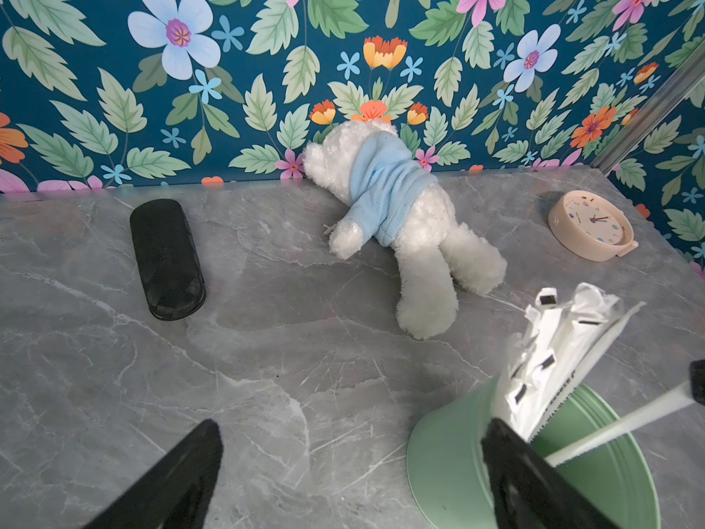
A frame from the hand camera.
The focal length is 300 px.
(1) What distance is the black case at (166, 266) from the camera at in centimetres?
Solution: 34.0 centimeters.
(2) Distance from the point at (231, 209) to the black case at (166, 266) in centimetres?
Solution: 13.1 centimeters.
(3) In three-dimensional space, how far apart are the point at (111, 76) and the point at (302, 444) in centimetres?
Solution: 43.6 centimeters.
